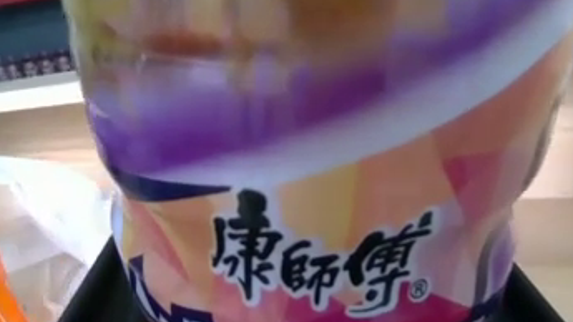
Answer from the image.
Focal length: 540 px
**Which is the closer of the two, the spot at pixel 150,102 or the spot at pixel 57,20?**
The spot at pixel 150,102

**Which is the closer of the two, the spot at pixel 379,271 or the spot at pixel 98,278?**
The spot at pixel 379,271

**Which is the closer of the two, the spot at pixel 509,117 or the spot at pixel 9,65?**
The spot at pixel 509,117

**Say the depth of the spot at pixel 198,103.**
~6 centimeters

